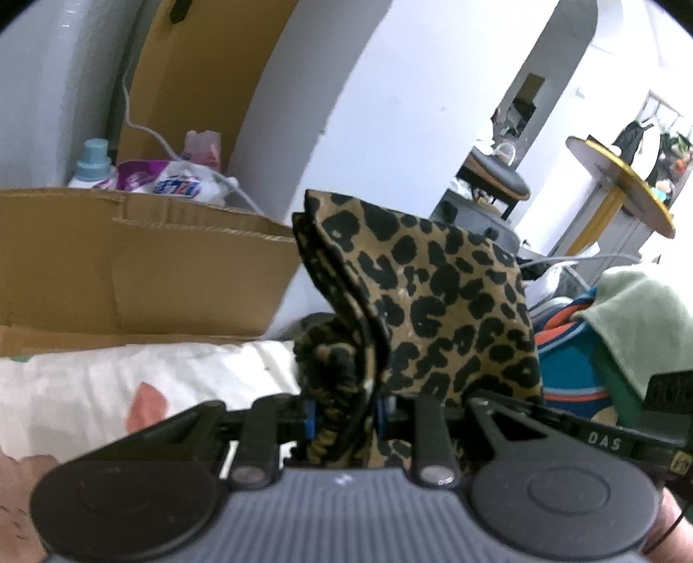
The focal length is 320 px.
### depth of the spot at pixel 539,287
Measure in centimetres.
Roughly 47.6 cm from the viewpoint.

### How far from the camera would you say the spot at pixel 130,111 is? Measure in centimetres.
Maybe 45.2 cm.

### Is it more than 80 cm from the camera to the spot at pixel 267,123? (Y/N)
N

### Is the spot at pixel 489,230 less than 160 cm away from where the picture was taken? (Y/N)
Y

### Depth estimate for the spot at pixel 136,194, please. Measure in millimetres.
291 mm or so.

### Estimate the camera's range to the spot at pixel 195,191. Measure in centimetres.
Roughly 35.1 cm from the viewpoint.

